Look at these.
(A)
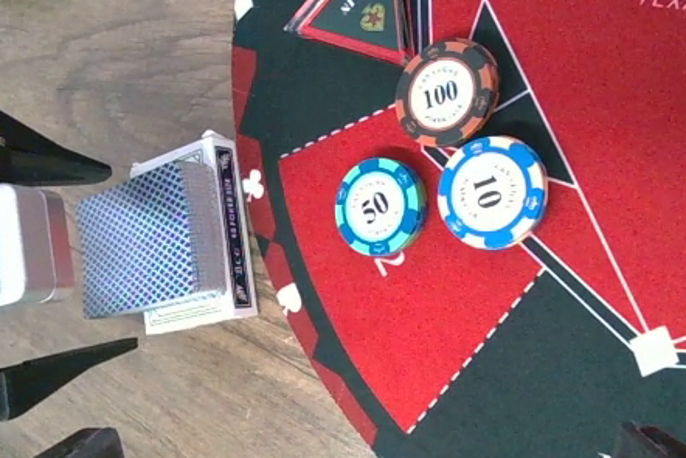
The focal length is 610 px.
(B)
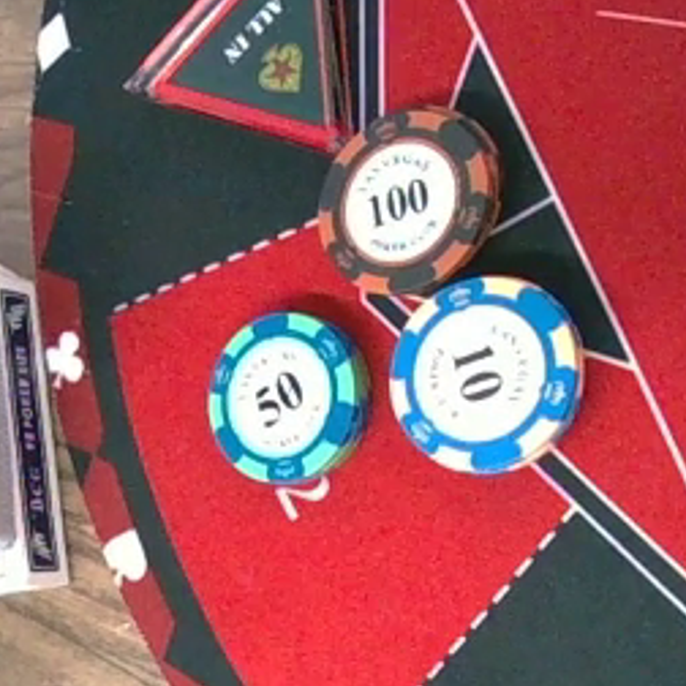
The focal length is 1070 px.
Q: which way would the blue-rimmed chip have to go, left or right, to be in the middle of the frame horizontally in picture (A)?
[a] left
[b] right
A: a
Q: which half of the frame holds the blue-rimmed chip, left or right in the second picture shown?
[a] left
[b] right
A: b
